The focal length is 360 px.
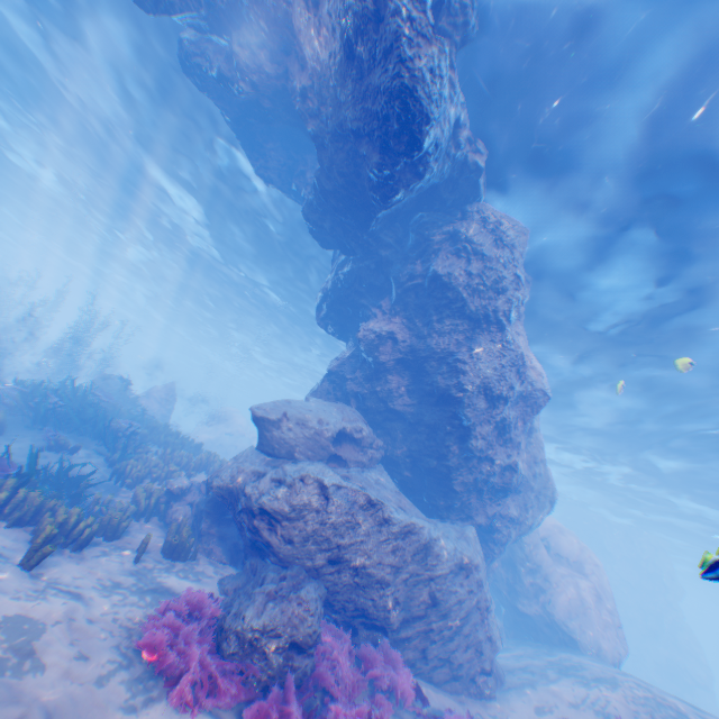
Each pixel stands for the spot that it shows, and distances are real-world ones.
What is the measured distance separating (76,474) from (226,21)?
12436 mm

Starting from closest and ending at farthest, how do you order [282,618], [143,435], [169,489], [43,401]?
[282,618] → [169,489] → [43,401] → [143,435]

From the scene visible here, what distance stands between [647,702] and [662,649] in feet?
104

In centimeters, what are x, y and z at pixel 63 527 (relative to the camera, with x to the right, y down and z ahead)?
(-583, 331, 709)

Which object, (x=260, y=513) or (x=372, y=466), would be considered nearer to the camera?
(x=260, y=513)

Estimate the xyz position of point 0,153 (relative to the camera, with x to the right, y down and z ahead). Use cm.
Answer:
(-2388, -1372, 2392)

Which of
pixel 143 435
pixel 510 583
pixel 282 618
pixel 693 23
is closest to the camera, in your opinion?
pixel 282 618

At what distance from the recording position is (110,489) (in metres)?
10.6

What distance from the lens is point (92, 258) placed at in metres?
36.9

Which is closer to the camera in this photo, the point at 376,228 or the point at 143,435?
the point at 376,228

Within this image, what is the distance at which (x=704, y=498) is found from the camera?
78.7 feet

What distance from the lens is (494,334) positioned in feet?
34.1

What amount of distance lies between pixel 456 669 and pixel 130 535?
28.4 ft

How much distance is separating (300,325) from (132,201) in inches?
516

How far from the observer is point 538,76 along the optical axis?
26.4 feet

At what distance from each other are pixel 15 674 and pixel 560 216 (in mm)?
14235

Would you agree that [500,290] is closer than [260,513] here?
No

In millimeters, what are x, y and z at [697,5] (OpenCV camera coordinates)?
(5843, -6135, 6223)

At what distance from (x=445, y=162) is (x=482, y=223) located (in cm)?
237

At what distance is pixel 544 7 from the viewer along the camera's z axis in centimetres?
704

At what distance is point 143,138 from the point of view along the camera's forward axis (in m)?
16.0

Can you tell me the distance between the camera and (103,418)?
41.7ft

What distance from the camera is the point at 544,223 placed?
1117 centimetres
